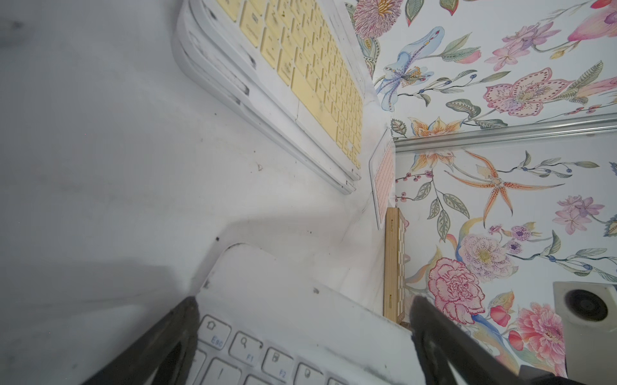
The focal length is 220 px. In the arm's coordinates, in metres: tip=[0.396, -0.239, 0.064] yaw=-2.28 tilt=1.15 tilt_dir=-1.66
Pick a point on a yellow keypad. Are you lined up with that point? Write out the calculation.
Yellow keypad: pixel (283, 27)
Spot straight below the gripper: (225, 289)
Offset right in the image ≈ 0.025 m
Offset up in the image ≈ 0.156 m
Image right, in the arm's axes = (cos(yaw), sin(yaw)) = (cos(-2.28), sin(-2.28)) = (-0.651, -0.759)
Image up, in the arm's axes = (-sin(yaw), cos(yaw)) = (0.759, -0.651)
Move = offset right · image right + offset up · image up = 0.025 · (-0.651, -0.759) + 0.156 · (0.759, -0.651) = (0.102, -0.121) m
Target = tip + move = (0.396, -0.239) + (0.102, -0.121) = (0.498, -0.360) m
Distance to move = √(0.102² + (-0.121)²) = 0.158 m
Lined up (within 0.02 m)? 0.158 ≥ 0.02, so no
